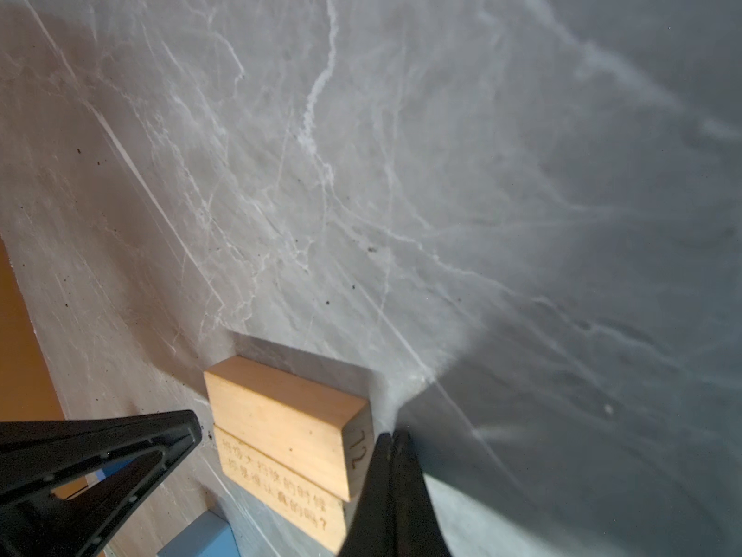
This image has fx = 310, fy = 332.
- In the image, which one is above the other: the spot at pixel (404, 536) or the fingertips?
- The fingertips.
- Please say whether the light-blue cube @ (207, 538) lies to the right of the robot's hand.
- No.
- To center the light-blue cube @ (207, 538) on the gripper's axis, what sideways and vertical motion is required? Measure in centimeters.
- Left 10.9 cm, down 12.8 cm.
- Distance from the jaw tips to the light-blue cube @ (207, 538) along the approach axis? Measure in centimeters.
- 3.7 cm.
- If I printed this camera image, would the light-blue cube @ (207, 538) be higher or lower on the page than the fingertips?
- Lower.
